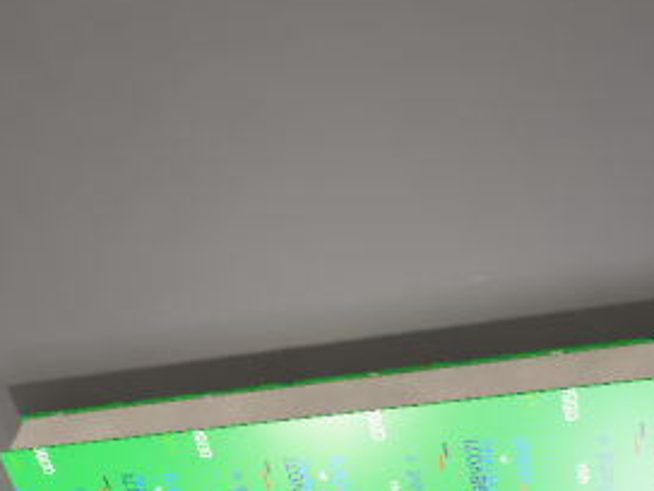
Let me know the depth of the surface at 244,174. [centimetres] 27.1
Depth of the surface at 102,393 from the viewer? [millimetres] 311
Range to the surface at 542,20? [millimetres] 248
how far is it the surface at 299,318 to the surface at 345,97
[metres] 0.075
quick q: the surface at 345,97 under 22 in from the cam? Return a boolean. true
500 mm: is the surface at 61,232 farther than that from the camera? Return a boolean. false
